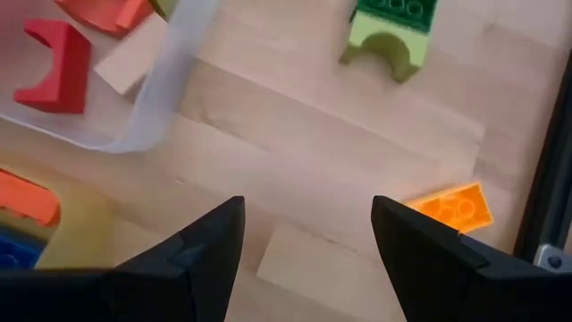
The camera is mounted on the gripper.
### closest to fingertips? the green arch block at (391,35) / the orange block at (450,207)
The orange block is nearest.

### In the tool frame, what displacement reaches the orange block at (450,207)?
It's 0.113 m to the right, 0.052 m down and 0.095 m forward in the gripper's frame.

